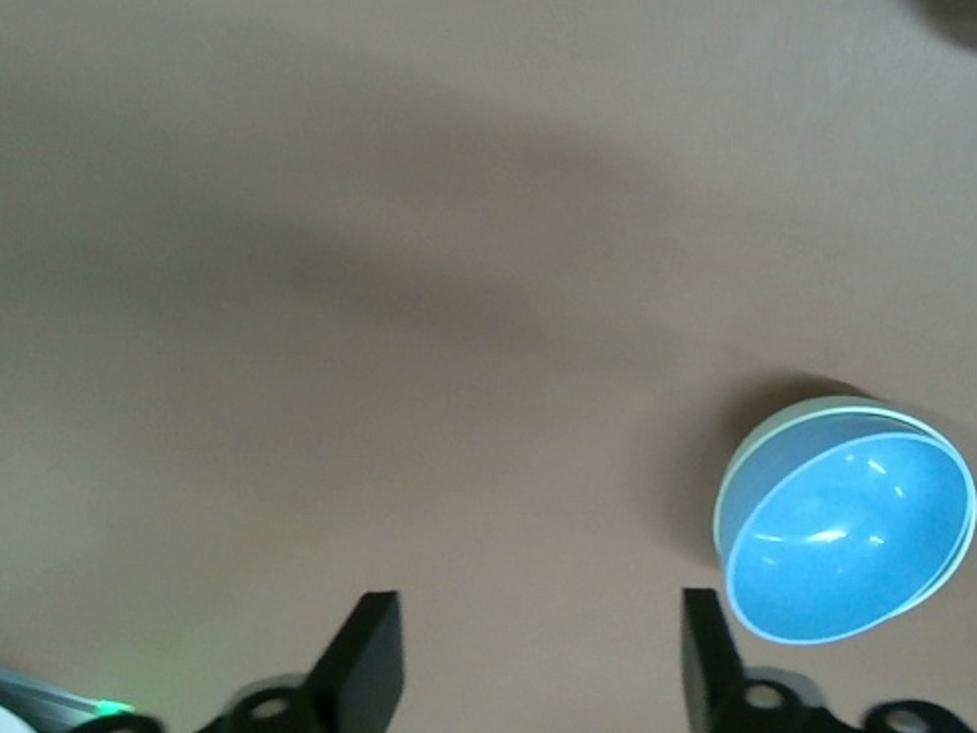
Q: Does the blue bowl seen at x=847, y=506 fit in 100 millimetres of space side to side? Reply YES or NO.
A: NO.
